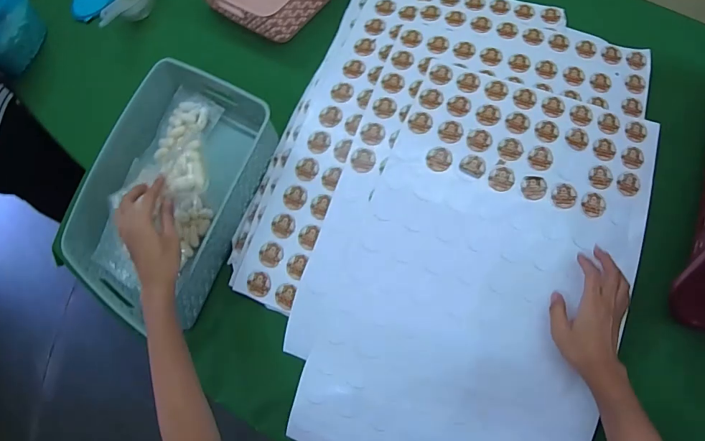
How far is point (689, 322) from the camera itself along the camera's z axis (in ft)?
1.216

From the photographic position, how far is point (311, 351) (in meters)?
0.493

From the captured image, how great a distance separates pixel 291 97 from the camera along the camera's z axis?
58.1 cm

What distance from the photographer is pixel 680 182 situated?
16.83 inches

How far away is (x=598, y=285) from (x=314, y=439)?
35.6 centimetres

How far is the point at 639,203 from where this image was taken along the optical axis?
446 mm

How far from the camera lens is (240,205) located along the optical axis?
0.544 meters

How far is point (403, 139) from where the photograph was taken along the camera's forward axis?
538 millimetres

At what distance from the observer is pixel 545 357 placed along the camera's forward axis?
423mm

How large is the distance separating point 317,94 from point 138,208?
282 millimetres

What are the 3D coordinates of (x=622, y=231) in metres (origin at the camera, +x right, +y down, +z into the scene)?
(0.308, 0.024, 0.445)

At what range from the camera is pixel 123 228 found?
44.5 cm

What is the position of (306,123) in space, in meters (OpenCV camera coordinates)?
(-0.062, -0.124, 0.571)

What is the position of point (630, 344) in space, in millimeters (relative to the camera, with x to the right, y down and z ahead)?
(289, 153, 404)

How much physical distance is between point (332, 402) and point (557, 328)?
0.256m

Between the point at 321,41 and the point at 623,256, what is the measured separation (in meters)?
0.498
